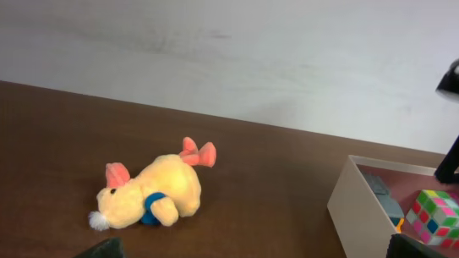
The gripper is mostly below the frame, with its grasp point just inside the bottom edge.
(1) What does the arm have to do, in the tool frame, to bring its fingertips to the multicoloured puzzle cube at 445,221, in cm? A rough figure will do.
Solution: right 25; down 17; forward 21
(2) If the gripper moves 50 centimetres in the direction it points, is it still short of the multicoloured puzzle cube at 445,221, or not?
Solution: no
